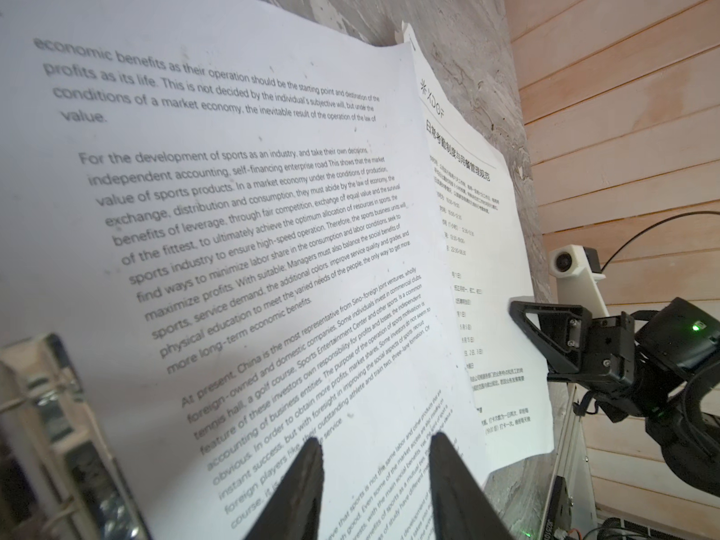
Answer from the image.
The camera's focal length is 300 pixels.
1. Find the distance between point (250, 327) and the camera.
Roughly 11.4cm.
2. Compute the norm of the vector from point (278, 269) to point (253, 285).
The distance is about 1.3cm.
3. Is point (670, 308) or is the logo header the farther one from the camera?
Point (670, 308) is deeper.
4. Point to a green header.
I can't answer that: there isn't a green header in the photo.
